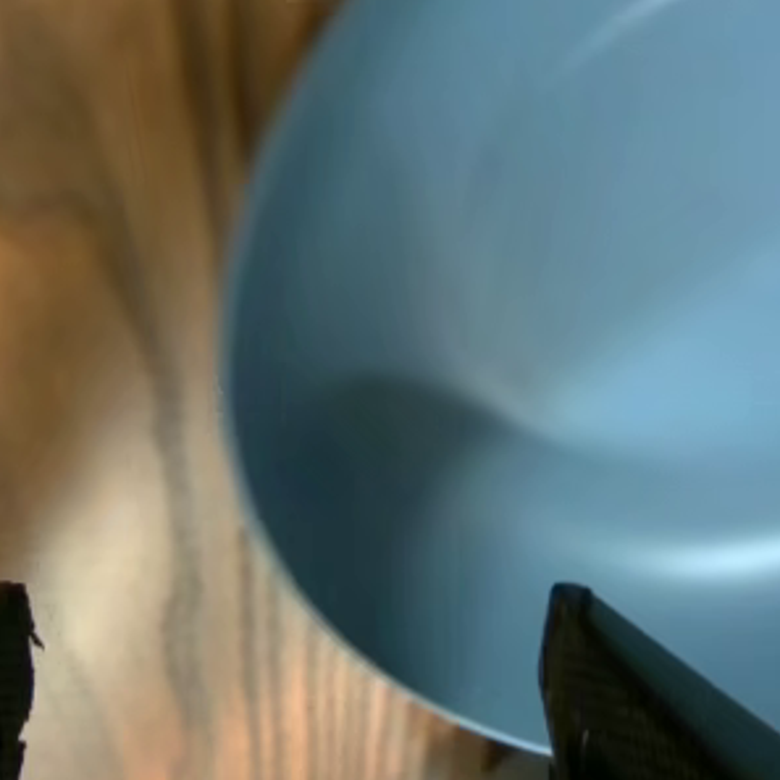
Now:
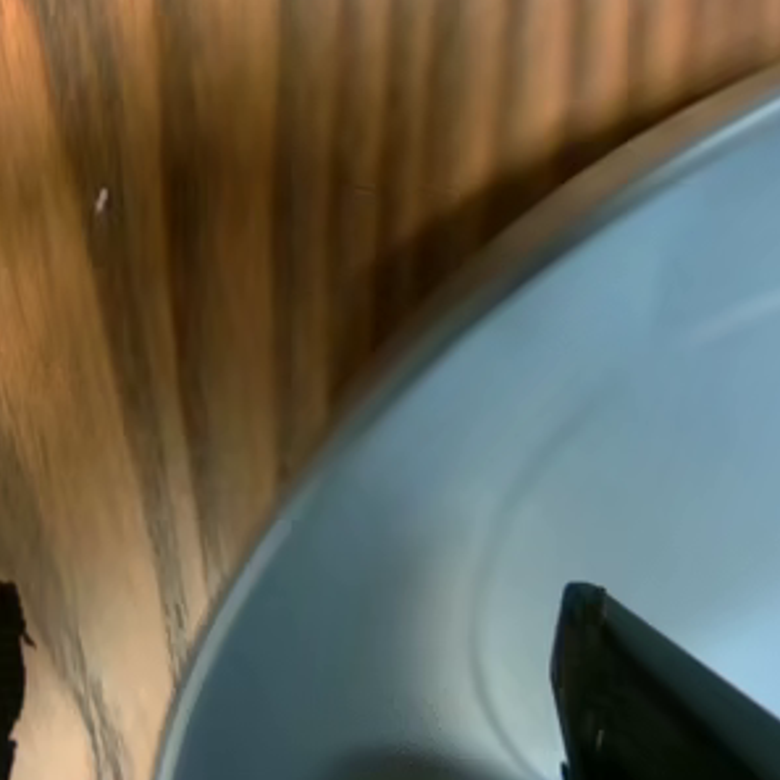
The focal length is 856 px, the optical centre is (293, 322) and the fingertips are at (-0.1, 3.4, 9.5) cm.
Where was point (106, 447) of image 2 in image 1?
[168, 114]
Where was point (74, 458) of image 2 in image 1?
[141, 122]
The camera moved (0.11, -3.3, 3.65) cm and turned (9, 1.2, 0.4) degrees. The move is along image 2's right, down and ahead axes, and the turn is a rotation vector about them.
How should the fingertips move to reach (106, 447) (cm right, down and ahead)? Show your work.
Match in image 1: (168, 114)
Lens distortion: small
Corrected for the turn = (168, 114) rotated by (-9, -1.2, -0.4) degrees = (152, 253)
Parallax in y = 253 - 447 = -194 px
Pixels from centre = 253 - 322 = -69 px
Depth = (focal length × move down - pixels from centre × move ahead) / parallax = (856 × (-3.3) - (-69) × 3.65) / (-194) = (-2824.8 - (-251.85)) / (-194) = -2572.95 / (-194) = 13.3 cm
Right of the camera = (x - centre x) × depth / focal length = (106 - 293) × 13.3 / 856 = -2.9 cm
Down from the camera = (y - centre y) × depth / focal length = (447 - 322) × 13.3 / 856 = 1.9 cm
From the fingertips = (right, down, depth) - fingertips = (-2.9, 1.9, 13.3) - (-0.1, 3.4, 9.5) = (-2.8, -1.5, 3.8) cm
Would closing now pinch that exact spot? no
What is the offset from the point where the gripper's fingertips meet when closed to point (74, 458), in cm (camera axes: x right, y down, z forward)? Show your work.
Match in image 1: (141, 122)
Lens distortion: small
Corrected for the turn = (141, 122) rotated by (-9, -1.2, -0.4) degrees = (125, 260)
Parallax in y = 260 - 458 = -198 px
Pixels from centre = 260 - 322 = -62 px
Depth = (focal length × move down - pixels from centre × move ahead) / parallax = (856 × (-3.3) - (-62) × 3.65) / (-198) = (-2824.8 - (-226.3)) / (-198) = -2598.5 / (-198) = 13.1 cm
Right of the camera = (x - centre x) × depth / focal length = (74 - 293) × 13.1 / 856 = -3.4 cm
Down from the camera = (y - centre y) × depth / focal length = (458 - 322) × 13.1 / 856 = 2.1 cm
From the fingertips = (right, down, depth) - fingertips = (-3.4, 2.1, 13.1) - (-0.1, 3.4, 9.5) = (-3.3, -1.3, 3.6) cm
Would closing now pinch that exact spot? no
